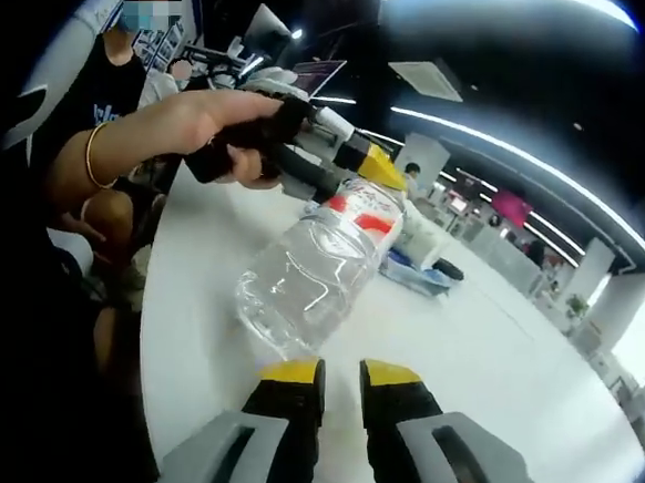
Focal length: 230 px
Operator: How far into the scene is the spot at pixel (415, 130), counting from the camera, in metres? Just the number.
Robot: 4.259
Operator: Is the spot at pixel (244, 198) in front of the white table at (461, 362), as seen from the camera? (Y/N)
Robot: N
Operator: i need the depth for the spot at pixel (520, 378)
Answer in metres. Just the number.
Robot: 0.188
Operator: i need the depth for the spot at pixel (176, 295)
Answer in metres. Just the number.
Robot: 0.126
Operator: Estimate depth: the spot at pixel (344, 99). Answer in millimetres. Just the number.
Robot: 4412
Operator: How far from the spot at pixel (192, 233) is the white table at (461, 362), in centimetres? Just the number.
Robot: 28.9
